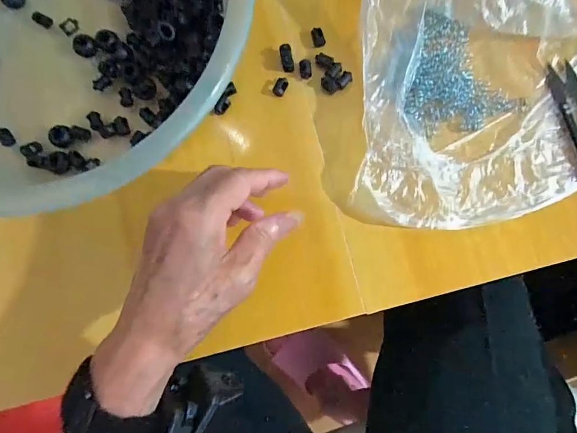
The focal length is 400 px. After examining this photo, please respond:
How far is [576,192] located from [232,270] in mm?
263

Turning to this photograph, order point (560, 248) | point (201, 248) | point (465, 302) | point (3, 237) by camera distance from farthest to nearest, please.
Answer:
point (465, 302)
point (3, 237)
point (560, 248)
point (201, 248)

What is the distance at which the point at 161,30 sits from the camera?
32.0cm

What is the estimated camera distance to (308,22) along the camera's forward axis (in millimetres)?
339

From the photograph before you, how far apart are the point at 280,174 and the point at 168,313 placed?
0.375 feet

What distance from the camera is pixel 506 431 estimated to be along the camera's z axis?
31.9cm

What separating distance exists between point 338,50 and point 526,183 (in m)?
0.182

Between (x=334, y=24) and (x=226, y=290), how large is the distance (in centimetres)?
23.9

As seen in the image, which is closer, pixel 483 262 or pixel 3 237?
pixel 483 262

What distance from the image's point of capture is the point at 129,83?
0.334 metres

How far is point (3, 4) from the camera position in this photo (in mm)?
357

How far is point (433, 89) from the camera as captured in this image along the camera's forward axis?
30.9cm

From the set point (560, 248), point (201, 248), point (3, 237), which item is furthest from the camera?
point (3, 237)

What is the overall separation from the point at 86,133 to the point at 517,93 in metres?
0.345

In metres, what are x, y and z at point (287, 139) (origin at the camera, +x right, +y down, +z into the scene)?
(-0.001, -0.062, 0.326)

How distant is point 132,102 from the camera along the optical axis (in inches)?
13.14

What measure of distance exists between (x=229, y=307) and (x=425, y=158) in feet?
0.590

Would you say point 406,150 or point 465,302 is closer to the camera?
point 406,150

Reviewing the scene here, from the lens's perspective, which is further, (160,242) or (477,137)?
(477,137)

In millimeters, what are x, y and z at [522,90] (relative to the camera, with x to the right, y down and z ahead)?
(186, -100, 308)

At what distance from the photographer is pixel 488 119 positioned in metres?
0.307

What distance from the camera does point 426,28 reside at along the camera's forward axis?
0.317 m

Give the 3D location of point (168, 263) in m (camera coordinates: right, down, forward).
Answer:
(-0.063, 0.025, 0.220)
